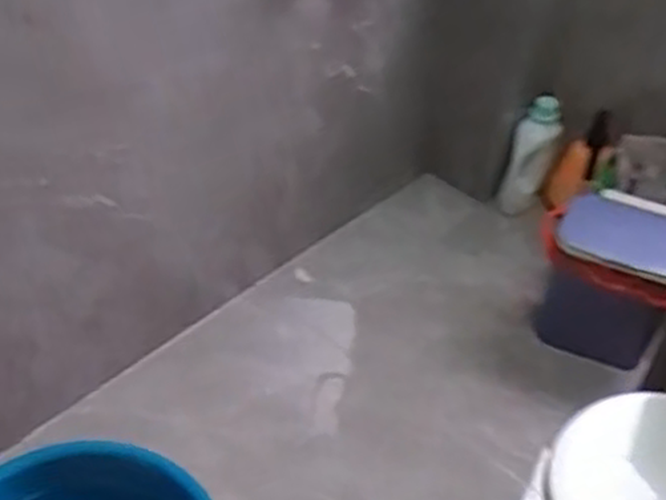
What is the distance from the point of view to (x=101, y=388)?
1651mm

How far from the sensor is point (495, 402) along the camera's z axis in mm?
1708

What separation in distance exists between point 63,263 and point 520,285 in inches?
36.77

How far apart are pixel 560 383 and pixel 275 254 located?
27.68 inches

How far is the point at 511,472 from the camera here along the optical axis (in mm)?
1600

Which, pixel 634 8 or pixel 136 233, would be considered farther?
pixel 634 8

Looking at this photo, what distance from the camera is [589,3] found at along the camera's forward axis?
187.6cm

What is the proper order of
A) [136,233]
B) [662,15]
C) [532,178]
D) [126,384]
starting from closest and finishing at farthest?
[136,233] < [126,384] < [662,15] < [532,178]

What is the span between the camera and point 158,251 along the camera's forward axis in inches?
58.77

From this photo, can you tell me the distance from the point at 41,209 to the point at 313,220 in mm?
759

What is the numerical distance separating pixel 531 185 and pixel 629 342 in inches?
19.28

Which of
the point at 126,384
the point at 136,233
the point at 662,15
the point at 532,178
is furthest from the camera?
the point at 532,178

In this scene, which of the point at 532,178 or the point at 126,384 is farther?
the point at 532,178

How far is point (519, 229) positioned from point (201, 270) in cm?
73.5

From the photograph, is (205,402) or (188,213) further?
(188,213)

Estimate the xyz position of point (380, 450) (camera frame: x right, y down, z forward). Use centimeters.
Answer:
(9.2, 38.4, 163.6)

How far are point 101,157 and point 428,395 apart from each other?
77.6cm

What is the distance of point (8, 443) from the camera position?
5.128 ft

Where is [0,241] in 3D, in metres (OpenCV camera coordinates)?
(-0.523, -0.012, 1.366)

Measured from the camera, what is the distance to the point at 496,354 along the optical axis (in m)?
1.870

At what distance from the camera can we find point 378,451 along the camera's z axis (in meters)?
1.631

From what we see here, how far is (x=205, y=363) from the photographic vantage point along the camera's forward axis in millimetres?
1695

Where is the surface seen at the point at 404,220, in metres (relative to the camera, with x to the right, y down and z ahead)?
(0.168, -0.067, 2.050)
